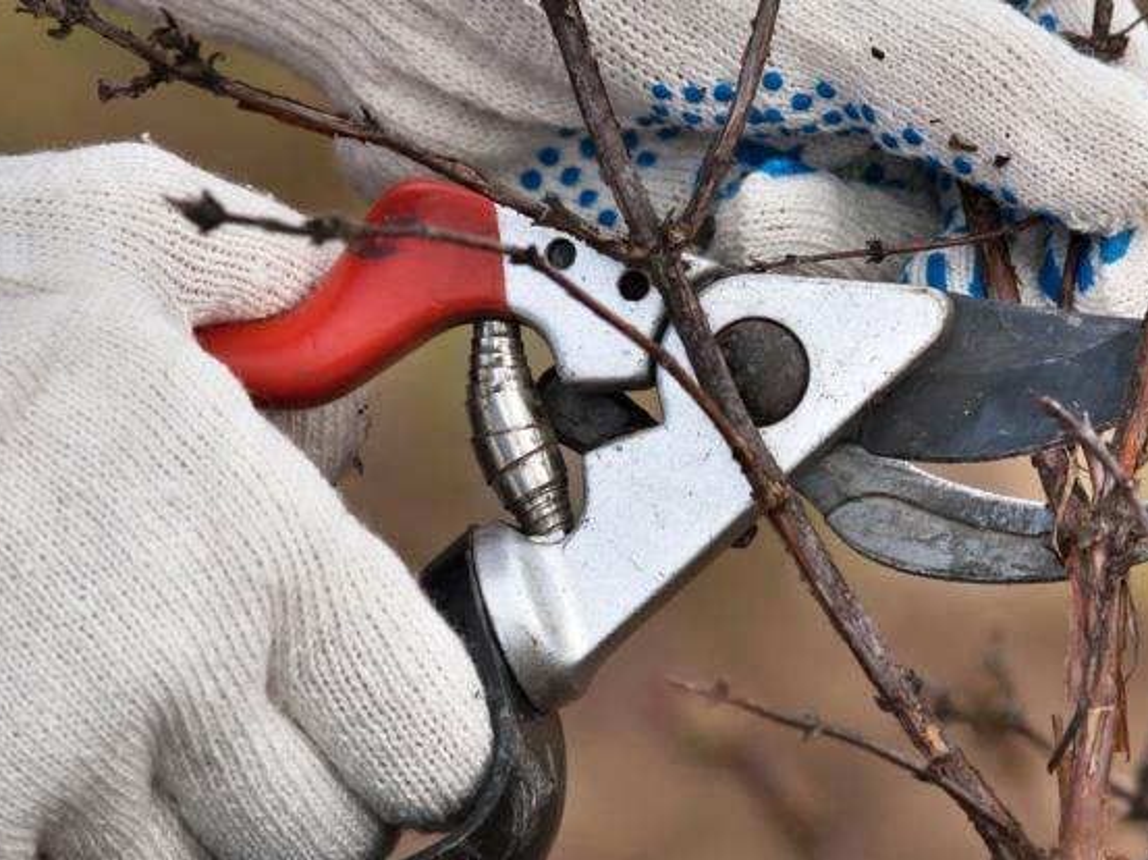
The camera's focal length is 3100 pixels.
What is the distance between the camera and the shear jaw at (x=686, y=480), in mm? about 429 millimeters
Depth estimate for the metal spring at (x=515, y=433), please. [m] about 0.439 meters
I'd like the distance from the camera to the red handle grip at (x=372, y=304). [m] about 0.442 meters
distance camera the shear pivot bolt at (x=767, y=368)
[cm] about 42.7 centimeters
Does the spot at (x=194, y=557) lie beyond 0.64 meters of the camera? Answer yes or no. no
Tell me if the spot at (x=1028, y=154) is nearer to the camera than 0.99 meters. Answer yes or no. yes
